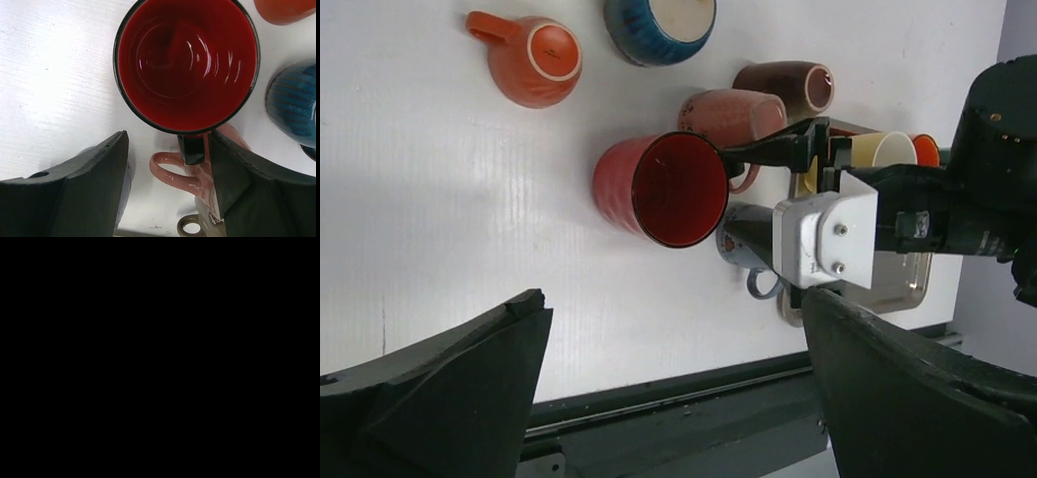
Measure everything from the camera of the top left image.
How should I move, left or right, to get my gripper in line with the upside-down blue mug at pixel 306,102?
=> right
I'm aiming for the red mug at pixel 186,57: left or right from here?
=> right
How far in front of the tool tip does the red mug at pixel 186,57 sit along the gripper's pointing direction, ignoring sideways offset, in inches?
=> 3 inches
